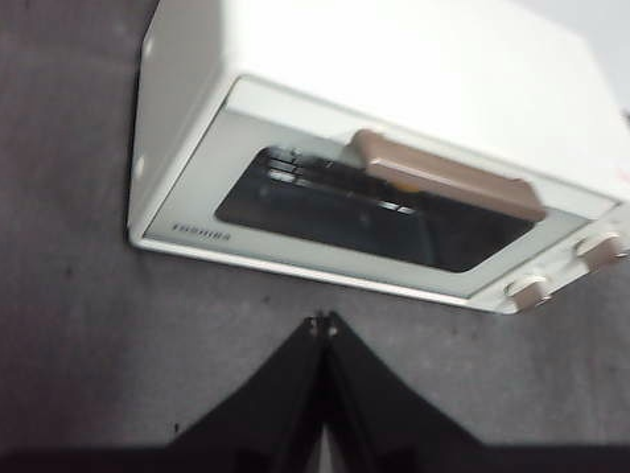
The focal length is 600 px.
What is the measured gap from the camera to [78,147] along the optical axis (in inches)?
17.70

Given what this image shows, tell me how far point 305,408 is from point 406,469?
1.57 inches

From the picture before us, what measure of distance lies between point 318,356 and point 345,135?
231 mm

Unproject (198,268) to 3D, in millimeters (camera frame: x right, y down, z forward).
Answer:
(-87, 24, 450)

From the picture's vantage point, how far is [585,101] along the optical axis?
1.534 ft

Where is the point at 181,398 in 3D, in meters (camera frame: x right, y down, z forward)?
(-0.086, 0.104, 0.393)

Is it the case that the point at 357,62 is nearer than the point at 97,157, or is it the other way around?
the point at 357,62

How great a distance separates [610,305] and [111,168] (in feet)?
1.914

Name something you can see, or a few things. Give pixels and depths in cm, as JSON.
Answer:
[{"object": "oven", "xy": [394, 145], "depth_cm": 32.6}]

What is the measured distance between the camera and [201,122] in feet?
1.023

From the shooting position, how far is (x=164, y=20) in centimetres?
43.3

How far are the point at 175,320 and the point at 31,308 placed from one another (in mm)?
90

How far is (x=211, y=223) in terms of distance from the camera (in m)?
0.396

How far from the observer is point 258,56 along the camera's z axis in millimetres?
288

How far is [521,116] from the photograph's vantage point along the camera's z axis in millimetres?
396

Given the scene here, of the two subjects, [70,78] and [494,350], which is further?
[494,350]

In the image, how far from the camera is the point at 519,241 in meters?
0.457

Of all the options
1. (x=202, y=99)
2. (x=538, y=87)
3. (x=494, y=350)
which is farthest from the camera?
(x=494, y=350)
